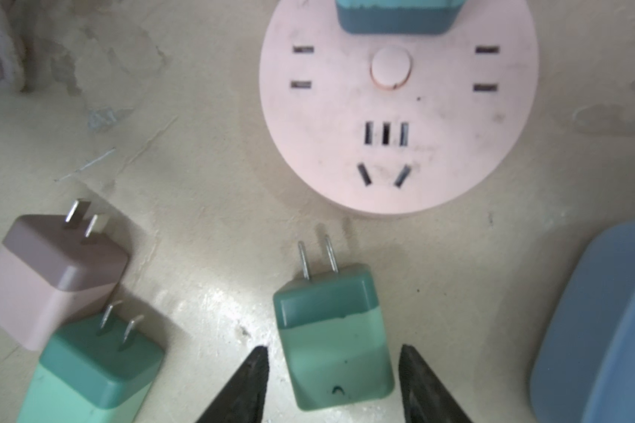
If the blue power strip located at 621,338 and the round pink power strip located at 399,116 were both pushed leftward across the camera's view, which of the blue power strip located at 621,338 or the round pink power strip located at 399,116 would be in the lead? The round pink power strip
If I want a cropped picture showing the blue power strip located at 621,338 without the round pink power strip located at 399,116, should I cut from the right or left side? Left
